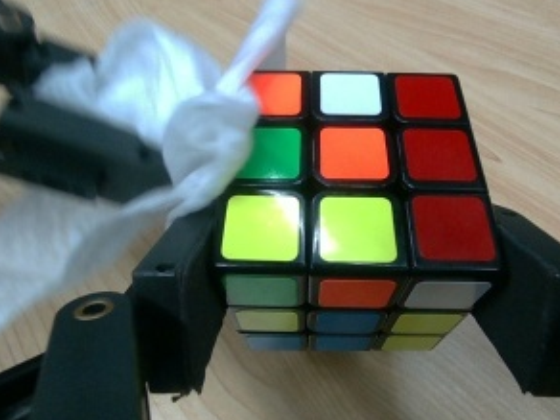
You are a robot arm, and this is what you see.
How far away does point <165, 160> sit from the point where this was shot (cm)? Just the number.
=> 9.1
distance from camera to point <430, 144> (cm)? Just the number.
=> 8.1
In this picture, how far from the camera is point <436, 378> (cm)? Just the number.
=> 14.7
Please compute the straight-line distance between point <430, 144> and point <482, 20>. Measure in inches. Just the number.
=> 9.9
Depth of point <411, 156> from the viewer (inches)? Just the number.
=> 3.1
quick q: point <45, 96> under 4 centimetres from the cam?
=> no
